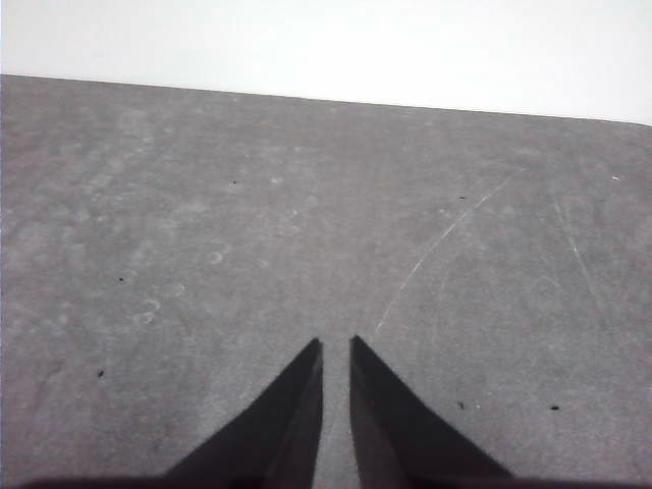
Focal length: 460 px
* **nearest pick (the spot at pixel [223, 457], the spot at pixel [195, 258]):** The spot at pixel [223, 457]
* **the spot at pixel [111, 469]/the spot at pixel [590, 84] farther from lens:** The spot at pixel [590, 84]
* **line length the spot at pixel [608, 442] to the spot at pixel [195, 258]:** 28.4 cm
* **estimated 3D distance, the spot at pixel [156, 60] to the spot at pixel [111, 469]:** 60.2 cm
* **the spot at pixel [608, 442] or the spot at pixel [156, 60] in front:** The spot at pixel [608, 442]
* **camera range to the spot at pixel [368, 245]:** 37.9 cm
